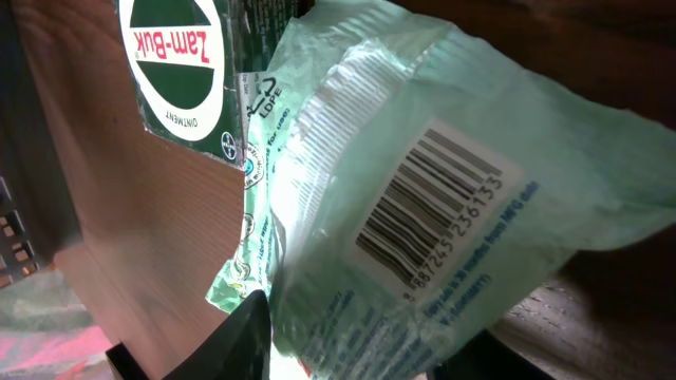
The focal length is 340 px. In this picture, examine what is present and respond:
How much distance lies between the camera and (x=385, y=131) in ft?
0.21

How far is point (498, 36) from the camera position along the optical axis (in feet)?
0.21

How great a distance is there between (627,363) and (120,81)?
9.00 inches

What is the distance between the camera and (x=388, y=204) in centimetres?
6.4

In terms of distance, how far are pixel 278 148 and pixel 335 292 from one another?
0.04 meters

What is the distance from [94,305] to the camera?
513 millimetres

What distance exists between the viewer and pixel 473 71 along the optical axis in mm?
61

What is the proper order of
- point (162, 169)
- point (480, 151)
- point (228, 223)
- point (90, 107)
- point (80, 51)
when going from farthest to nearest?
1. point (90, 107)
2. point (80, 51)
3. point (162, 169)
4. point (228, 223)
5. point (480, 151)

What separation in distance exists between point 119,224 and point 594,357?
0.30 m

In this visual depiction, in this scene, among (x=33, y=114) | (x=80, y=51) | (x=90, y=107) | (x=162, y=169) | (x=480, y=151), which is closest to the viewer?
(x=480, y=151)

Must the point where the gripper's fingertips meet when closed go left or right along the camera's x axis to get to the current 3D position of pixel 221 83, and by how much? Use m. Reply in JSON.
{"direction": "left", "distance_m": 0.028}

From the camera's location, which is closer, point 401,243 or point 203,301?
point 401,243

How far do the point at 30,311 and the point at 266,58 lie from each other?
920mm

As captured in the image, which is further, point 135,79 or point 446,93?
point 135,79

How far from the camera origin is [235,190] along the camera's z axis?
14.3 centimetres

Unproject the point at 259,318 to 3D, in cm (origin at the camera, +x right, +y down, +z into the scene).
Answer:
(-1.8, 3.1, 8.1)

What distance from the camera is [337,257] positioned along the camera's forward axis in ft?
0.23

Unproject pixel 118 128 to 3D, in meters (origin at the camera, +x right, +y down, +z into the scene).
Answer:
(-0.132, -0.037, 0.207)

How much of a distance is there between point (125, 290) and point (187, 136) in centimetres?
31.1

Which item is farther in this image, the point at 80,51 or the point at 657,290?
the point at 80,51

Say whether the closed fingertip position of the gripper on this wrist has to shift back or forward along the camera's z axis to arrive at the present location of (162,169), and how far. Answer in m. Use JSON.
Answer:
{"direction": "forward", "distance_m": 0.090}

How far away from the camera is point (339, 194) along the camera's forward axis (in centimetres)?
7.0

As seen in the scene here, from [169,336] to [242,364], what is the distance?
266 millimetres

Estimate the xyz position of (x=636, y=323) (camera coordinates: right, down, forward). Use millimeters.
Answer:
(57, 26, 64)

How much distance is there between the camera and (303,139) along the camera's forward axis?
0.245ft

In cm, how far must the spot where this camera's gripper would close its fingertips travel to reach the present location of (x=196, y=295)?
14.9

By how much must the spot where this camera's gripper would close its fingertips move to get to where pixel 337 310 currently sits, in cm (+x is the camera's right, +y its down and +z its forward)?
(0.1, -0.9, -2.2)
